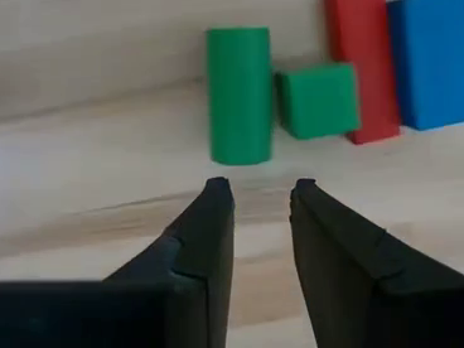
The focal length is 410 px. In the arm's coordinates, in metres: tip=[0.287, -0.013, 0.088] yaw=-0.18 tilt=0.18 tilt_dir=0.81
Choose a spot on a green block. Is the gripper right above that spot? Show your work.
Green block: at (238, 95)
Going straight down, the gripper lands at: (233, 137)
Offset right in the picture ≈ 0.003 m
Offset up in the picture ≈ 0.019 m
Picture right, in the arm's axes = (cos(yaw), sin(yaw)) = (cos(-0.18), sin(-0.18)) = (0.984, -0.179)
Picture up, in the arm's axes = (-sin(yaw), cos(yaw)) = (0.179, 0.984)
Move = offset right × picture right + offset up × picture up = 0.003 × (0.984, -0.179) + 0.019 × (0.179, 0.984) = (0.006, 0.018) m
Target = tip + move = (0.287, -0.013) + (0.006, 0.018) = (0.293, 0.005) m
Length of the move = √(0.006² + 0.018²) = 0.019 m
Lined up (within 0.02 m)? 0.019 < 0.02, so yes
